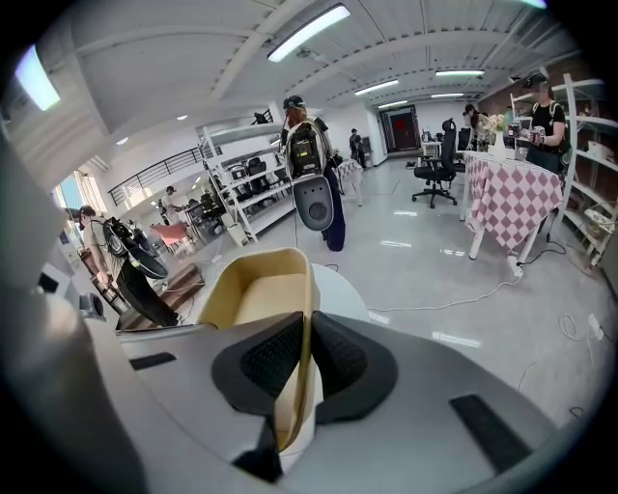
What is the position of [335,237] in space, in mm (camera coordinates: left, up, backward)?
(-262, 73, -1474)

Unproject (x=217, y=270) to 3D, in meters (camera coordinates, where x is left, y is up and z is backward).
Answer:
(1.385, -0.387, -1.952)

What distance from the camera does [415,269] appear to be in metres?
0.997

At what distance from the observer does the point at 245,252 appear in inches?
86.11

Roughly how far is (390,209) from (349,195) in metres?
1.241

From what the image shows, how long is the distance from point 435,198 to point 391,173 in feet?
7.693

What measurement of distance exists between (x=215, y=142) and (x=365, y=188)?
3.076 metres

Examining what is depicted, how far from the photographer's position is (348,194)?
3.064 m

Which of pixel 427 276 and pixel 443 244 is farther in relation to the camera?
pixel 443 244

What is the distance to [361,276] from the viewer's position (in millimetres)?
1147

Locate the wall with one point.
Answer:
[306, 362]

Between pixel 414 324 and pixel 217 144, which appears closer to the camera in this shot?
pixel 414 324

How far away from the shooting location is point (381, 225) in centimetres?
167.2

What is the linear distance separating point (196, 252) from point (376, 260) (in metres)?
2.779

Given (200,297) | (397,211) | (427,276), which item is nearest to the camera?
(427,276)

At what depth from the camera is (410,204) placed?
73.28 inches

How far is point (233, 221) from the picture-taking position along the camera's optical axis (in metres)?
2.397

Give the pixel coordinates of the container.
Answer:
(259, 290)

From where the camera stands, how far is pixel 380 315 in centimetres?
82.4
